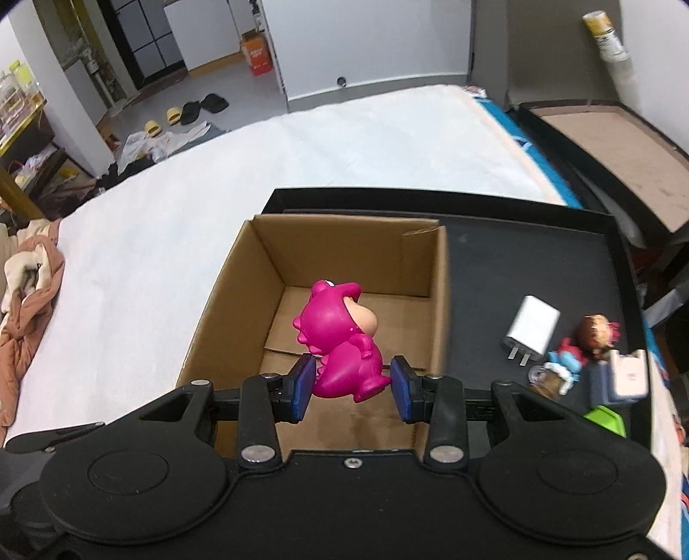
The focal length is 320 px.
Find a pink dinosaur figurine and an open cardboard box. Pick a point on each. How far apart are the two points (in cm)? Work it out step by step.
Pink dinosaur figurine: pixel (340, 345), depth ~ 13.9 cm
Open cardboard box: pixel (241, 302), depth ~ 23.9 cm
Gap across the image ~ 8.2 cm
Depth gap = 23.9 - 13.9 = 10.0 cm
Straight-line distance = sqrt(gap across the image**2 + depth gap**2) = sqrt(8.2**2 + 10.0**2) = 12.9 cm
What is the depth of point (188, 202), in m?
0.426
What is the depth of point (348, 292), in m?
0.152
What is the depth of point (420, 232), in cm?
22.1
